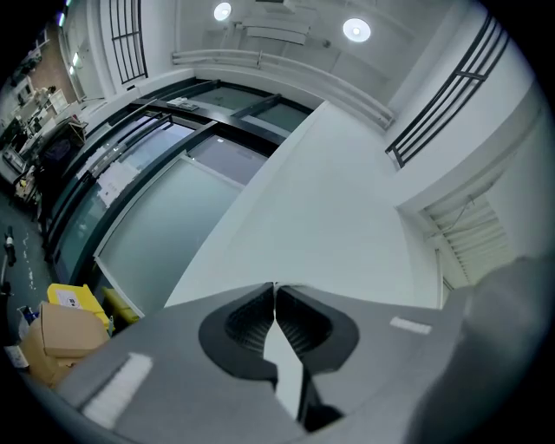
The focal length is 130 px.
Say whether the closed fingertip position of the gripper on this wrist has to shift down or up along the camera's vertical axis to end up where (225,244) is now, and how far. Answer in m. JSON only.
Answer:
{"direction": "down", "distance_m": 0.052}

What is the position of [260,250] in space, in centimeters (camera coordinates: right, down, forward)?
(-5.9, 13.6, 55.5)

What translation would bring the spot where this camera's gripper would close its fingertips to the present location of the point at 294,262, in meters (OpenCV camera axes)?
(0.082, 0.142, 0.457)

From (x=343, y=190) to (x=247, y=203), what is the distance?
674mm

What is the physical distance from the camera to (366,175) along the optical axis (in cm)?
103.7

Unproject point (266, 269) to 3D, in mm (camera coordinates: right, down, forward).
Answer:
(-32, 212, 528)

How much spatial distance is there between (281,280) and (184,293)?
1.291 feet

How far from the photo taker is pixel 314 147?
0.998m

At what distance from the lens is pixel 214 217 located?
0.910 meters

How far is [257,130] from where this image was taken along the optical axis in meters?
1.287

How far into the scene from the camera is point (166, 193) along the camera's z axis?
2.923 ft

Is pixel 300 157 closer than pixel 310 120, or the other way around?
pixel 300 157

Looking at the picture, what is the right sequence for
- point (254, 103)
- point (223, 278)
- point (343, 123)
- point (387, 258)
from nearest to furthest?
point (223, 278), point (387, 258), point (343, 123), point (254, 103)

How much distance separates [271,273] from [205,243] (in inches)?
11.89

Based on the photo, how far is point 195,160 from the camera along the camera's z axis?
108.6 cm

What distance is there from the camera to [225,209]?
0.953 m

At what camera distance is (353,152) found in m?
1.176

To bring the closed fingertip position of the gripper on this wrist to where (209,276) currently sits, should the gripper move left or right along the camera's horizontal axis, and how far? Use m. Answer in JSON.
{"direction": "left", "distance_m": 0.263}

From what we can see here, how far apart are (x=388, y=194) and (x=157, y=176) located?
2161 mm

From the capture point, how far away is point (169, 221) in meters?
0.813

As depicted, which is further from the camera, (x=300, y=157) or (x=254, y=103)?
(x=254, y=103)

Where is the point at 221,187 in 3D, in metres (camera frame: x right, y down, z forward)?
(-0.436, -0.259, 1.026)

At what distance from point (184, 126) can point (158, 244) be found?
151.6 centimetres

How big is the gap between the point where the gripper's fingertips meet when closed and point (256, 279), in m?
0.445

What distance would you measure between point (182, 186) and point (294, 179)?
2.993 ft

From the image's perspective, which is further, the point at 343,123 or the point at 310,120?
the point at 343,123

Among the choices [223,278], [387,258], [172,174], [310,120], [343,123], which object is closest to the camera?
[223,278]
